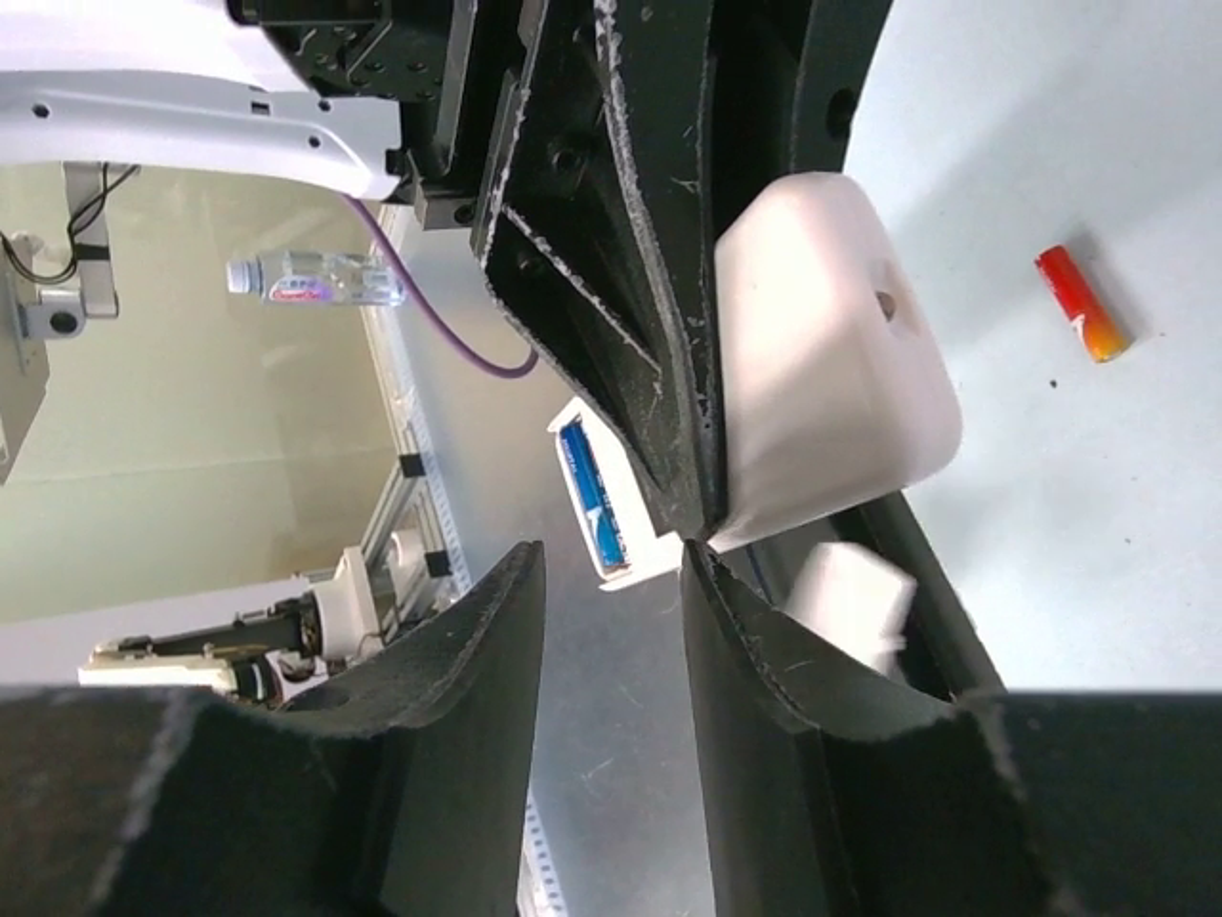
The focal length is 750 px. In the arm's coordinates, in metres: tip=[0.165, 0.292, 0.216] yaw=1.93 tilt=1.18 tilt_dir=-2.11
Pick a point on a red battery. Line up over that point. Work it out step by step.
Red battery: pixel (1083, 308)
Where the gripper would land: (1096, 482)
Gap right in the image ≈ -0.002 m
Gap up in the image ≈ 0.060 m
Image right, in the arm's axes = (cos(yaw), sin(yaw)) = (cos(1.93), sin(1.93)) = (-0.352, 0.936)
Image up, in the arm's axes = (-sin(yaw), cos(yaw)) = (-0.936, -0.352)
Move = gap right * image right + gap up * image up = -0.002 * (-0.352, 0.936) + 0.060 * (-0.936, -0.352) = (-0.055, -0.023) m
Target = tip + move = (0.165, 0.292) + (-0.055, -0.023) = (0.110, 0.269) m
Distance to move = sqrt((-0.055)^2 + (-0.023)^2) = 0.060 m
Already lined up (within 0.02 m)? 0.060 >= 0.02, so no
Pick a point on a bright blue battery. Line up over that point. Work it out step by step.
Bright blue battery: pixel (594, 501)
Where the gripper would land: (1096, 482)
Gap right in the image ≈ -0.055 m
Gap up in the image ≈ 0.000 m
Image right, in the arm's axes = (cos(yaw), sin(yaw)) = (cos(1.93), sin(1.93)) = (-0.352, 0.936)
Image up, in the arm's axes = (-sin(yaw), cos(yaw)) = (-0.936, -0.352)
Move = gap right * image right + gap up * image up = -0.055 * (-0.352, 0.936) + 0.000 * (-0.936, -0.352) = (0.019, -0.051) m
Target = tip + move = (0.165, 0.292) + (0.019, -0.051) = (0.184, 0.241) m
Distance to move = sqrt(0.019^2 + (-0.051)^2) = 0.054 m
Already lined up (within 0.02 m)? 0.054 >= 0.02, so no
